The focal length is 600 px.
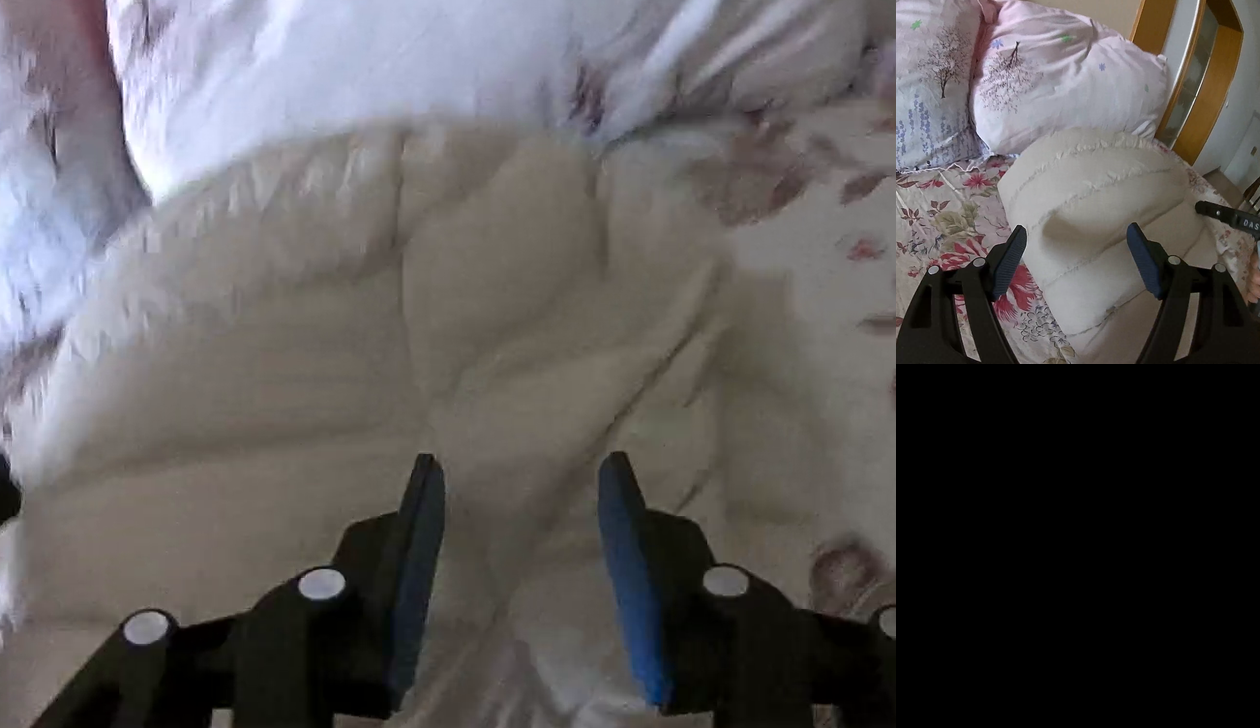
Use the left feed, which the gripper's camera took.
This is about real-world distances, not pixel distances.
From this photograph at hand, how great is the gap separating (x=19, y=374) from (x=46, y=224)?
164 mm

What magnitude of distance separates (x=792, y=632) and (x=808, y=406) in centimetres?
17.3

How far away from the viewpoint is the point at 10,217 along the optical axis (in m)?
0.405

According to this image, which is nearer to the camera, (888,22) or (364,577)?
(364,577)

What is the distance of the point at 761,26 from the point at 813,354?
0.210 metres

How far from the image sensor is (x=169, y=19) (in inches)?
12.95

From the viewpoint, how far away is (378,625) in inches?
3.02

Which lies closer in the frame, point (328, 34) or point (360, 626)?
point (360, 626)

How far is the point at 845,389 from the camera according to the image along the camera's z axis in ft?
0.664

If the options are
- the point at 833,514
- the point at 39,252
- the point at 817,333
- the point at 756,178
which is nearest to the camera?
the point at 833,514

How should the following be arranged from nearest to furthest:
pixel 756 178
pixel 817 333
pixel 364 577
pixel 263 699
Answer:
pixel 263 699
pixel 364 577
pixel 817 333
pixel 756 178

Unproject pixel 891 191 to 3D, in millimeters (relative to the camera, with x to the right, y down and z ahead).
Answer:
(243, -94, 255)

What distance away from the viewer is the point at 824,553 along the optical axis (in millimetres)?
168

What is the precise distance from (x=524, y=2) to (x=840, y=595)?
1.020 feet

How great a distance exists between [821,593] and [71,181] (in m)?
0.535

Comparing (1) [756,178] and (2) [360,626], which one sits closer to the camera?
(2) [360,626]

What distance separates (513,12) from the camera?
0.280 metres

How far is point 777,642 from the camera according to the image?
0.202 feet

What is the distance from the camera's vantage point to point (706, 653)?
6.8 cm

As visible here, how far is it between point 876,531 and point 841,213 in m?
0.179

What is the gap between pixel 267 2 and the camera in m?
0.308

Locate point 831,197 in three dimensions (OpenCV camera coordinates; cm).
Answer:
(20.8, -9.0, 27.0)

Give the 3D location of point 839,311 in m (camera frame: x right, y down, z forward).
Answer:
(0.174, -0.021, 0.226)
